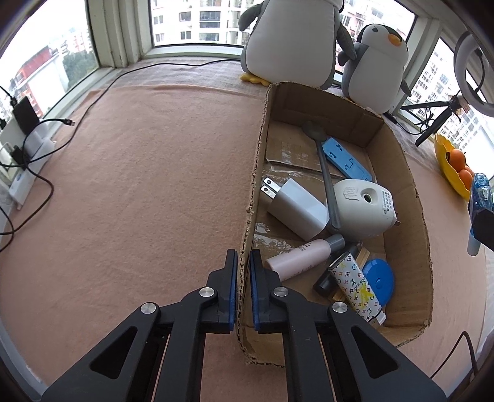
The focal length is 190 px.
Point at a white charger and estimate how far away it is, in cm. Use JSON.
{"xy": [296, 207], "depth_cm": 14.0}
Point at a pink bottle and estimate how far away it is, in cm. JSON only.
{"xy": [296, 256], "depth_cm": 13.3}
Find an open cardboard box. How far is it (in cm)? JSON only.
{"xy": [255, 173], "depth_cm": 11.8}
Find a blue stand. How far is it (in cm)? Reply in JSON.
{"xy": [345, 158], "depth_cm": 20.4}
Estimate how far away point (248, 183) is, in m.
0.190
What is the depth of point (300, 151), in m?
0.209
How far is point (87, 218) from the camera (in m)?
0.153
